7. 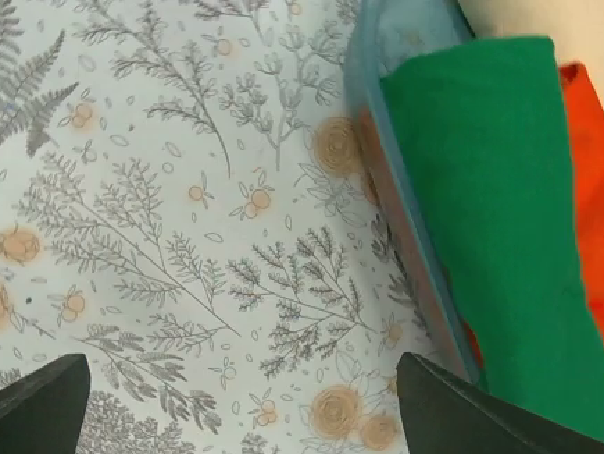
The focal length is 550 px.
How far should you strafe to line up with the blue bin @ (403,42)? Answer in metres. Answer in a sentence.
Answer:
Measured left/right from the fingertips, the blue bin @ (403,42) sits 0.104m to the right.
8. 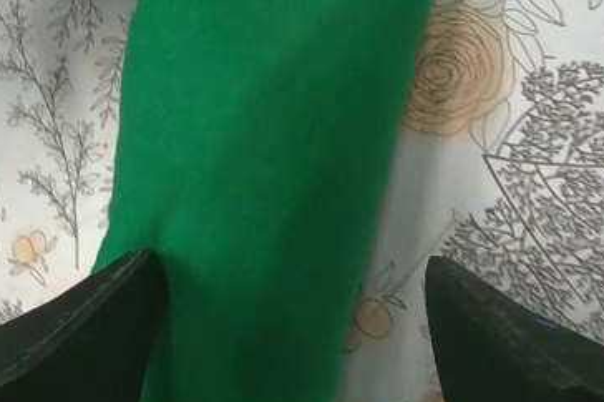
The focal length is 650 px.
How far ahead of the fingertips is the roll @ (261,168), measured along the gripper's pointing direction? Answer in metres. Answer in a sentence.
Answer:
Looking down the gripper's axis, the fingertips are behind the roll @ (261,168) by 0.018m.
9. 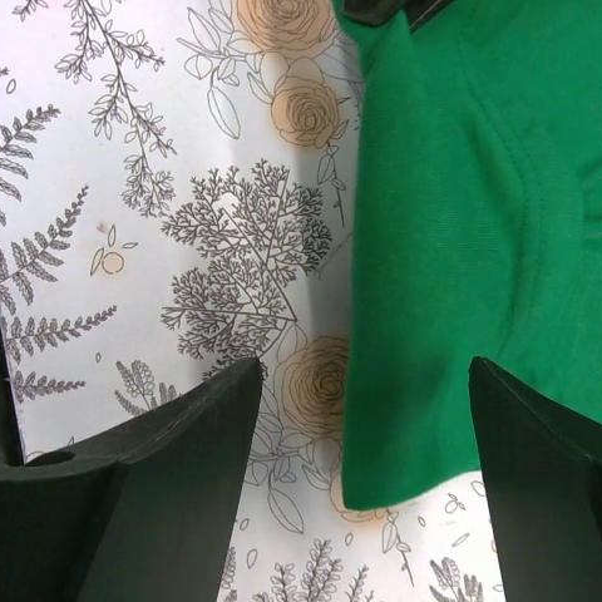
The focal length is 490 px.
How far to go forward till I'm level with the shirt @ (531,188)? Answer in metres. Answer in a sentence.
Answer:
The forward distance from the fingertips along the gripper's pointing direction to the shirt @ (531,188) is 0.071m.
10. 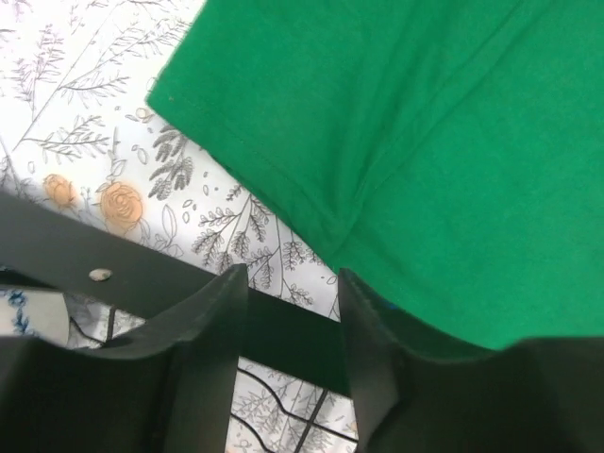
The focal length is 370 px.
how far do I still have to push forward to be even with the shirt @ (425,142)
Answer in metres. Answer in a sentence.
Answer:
Only counting the approach direction, the shirt @ (425,142) is forward of the fingertip plane by 0.074m.
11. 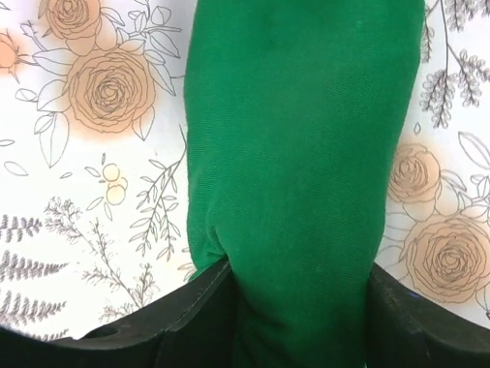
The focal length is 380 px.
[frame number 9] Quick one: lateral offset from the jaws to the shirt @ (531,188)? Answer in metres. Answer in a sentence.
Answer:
In the left-right direction, the shirt @ (531,188) is displaced from the claw by 0.062m to the right.
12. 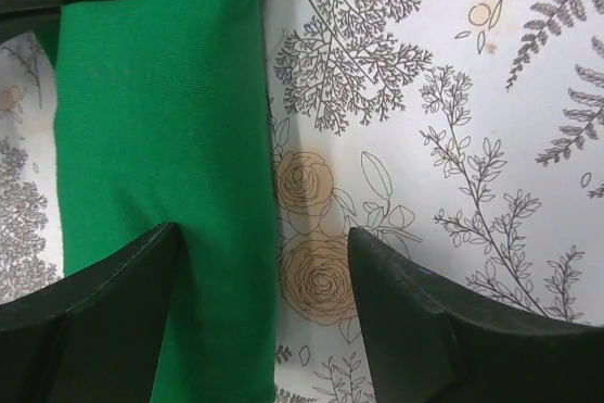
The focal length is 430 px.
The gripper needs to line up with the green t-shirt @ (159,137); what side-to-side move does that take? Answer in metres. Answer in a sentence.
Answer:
The horizontal offset in the image from the tool tip to the green t-shirt @ (159,137) is 0.035m to the left.
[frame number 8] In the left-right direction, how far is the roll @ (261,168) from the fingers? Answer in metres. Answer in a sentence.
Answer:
The lateral offset of the roll @ (261,168) from the gripper fingertips is 0.007m to the left.
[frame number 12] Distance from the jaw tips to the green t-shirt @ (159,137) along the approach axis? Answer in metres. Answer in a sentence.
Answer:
The along-axis distance from the fingertips to the green t-shirt @ (159,137) works out to 0.023m.
